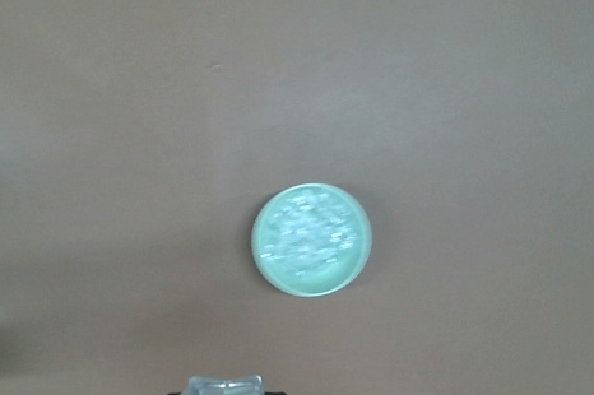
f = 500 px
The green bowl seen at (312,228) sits 60 centimeters from the camera.
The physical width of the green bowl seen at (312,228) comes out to 14 centimeters.
